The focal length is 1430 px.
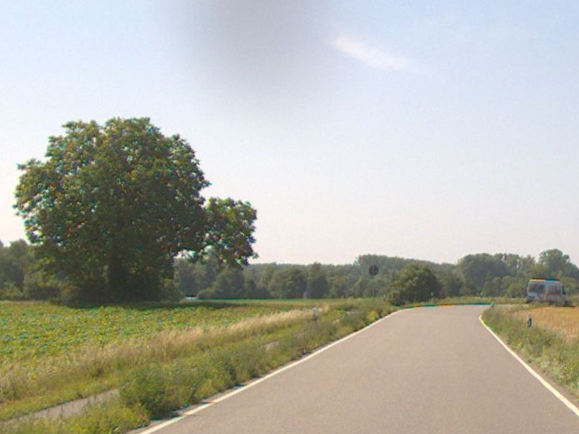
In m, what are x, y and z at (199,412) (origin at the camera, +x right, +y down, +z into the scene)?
(-1.22, 2.55, 19.96)

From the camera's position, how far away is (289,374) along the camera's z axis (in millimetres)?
29476

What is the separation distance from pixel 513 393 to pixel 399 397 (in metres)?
2.21

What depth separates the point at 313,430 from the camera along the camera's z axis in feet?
54.7

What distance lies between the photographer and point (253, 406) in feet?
68.7

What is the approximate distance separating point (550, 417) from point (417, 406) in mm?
2216

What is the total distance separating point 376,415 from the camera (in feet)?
61.4

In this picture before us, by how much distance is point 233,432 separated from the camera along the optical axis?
1685cm

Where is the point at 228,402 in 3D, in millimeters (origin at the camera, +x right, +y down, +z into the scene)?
(-900, 2650, 21738)

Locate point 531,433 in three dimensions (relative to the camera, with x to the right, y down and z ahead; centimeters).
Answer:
(274, 235, 1610)

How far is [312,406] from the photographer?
67.7 ft

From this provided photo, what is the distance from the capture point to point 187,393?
70.3 feet

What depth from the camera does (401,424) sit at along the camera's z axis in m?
17.2

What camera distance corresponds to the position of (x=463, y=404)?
67.0ft
